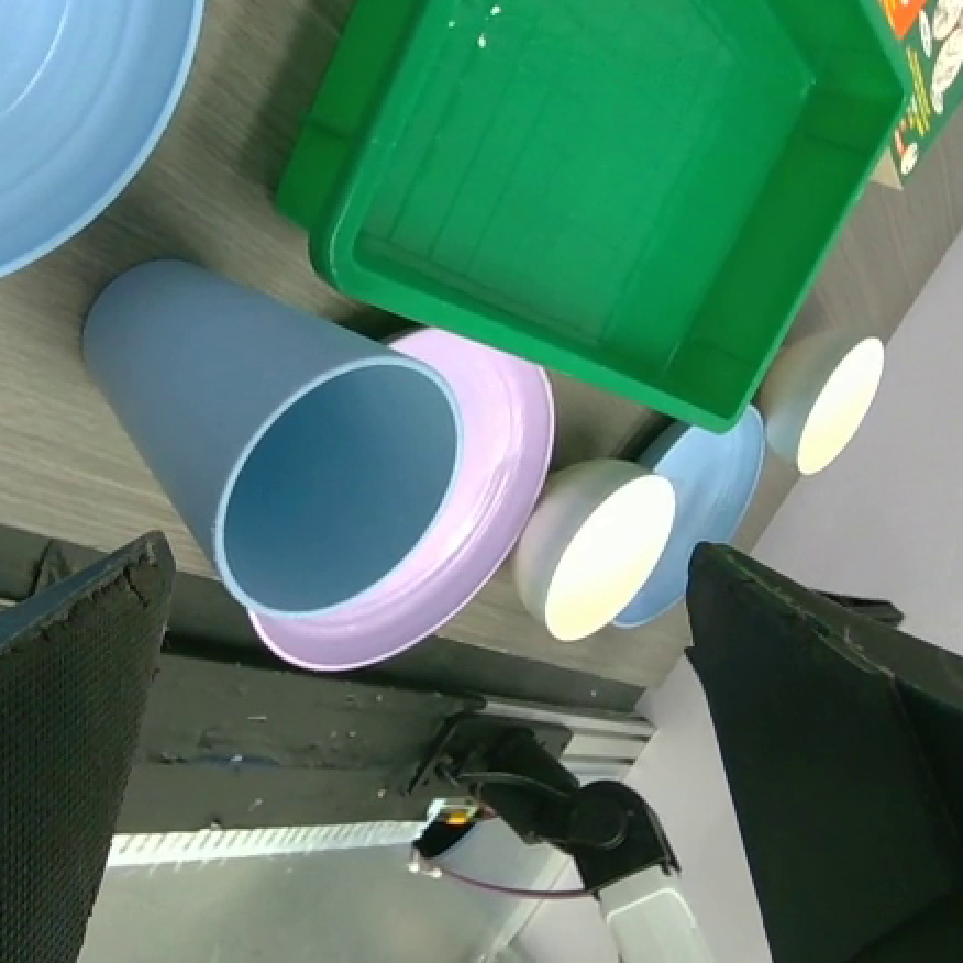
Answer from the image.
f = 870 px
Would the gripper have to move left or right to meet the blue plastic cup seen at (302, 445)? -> To reach the blue plastic cup seen at (302, 445), the hand has to go left.
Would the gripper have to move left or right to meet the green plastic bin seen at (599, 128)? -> To reach the green plastic bin seen at (599, 128), the hand has to go right.
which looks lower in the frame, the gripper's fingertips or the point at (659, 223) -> The gripper's fingertips are lower in the frame.
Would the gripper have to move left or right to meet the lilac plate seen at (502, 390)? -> To reach the lilac plate seen at (502, 390), the hand has to go right.
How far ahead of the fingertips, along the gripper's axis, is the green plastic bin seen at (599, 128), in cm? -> The along-axis distance from the fingertips to the green plastic bin seen at (599, 128) works out to 32.1 cm.
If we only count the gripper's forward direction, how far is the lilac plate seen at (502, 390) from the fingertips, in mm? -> For the fingertips to be even with the lilac plate seen at (502, 390), the arm must advance 240 mm.
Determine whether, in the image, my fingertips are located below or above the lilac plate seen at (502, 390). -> In the image, the fingertips are below the lilac plate seen at (502, 390).
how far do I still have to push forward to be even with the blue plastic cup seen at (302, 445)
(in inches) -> Along the tool axis, the blue plastic cup seen at (302, 445) sits beyond the tool tip by 4.6 in.
